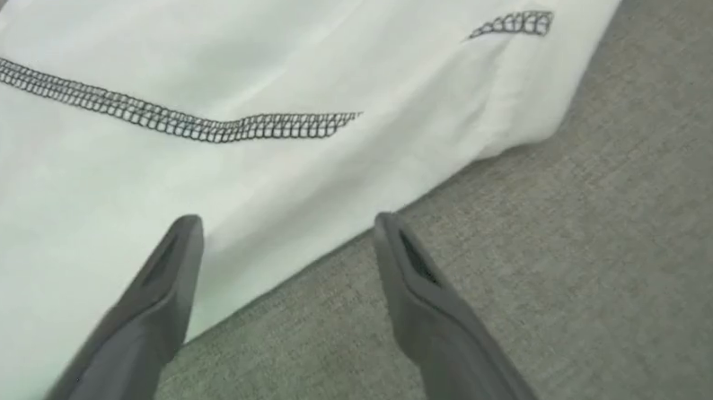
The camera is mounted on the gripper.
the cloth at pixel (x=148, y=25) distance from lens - 15 cm.
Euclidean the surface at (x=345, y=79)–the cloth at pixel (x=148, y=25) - 8 cm.
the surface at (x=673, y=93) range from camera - 15 cm.
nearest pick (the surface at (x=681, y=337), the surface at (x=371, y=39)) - The surface at (x=681, y=337).
